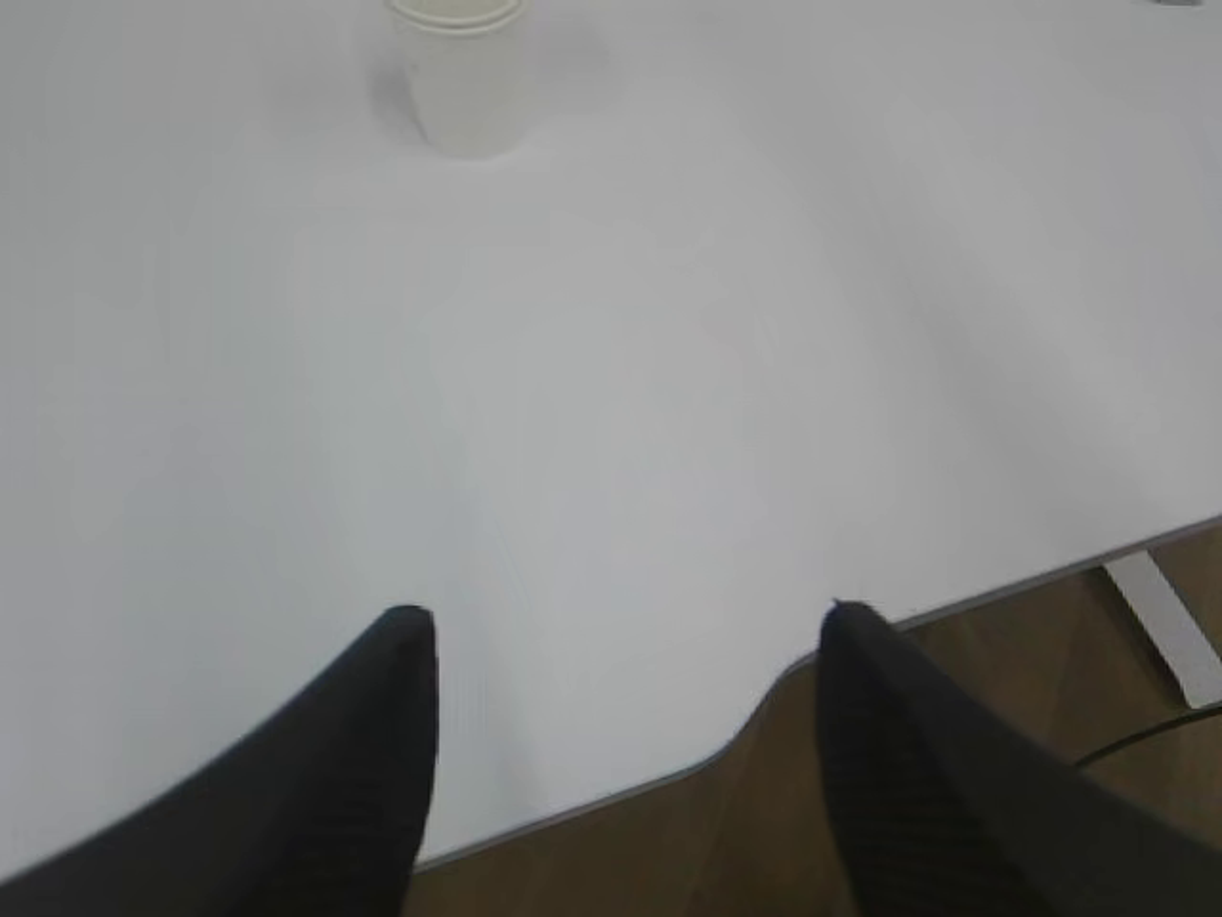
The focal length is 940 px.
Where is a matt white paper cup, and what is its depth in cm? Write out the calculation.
Location: (464, 46)
Endpoints: (409, 79), (526, 79)
Size in pixels = 526 − 409 = 117 px
True size ≈ 5.5 cm
Distance = focal length × true size ÷ size in pixels = 940 × 5.5 ÷ 117 = 44.2 cm
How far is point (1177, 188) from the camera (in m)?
0.475
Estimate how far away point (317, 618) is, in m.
0.351
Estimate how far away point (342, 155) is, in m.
0.477
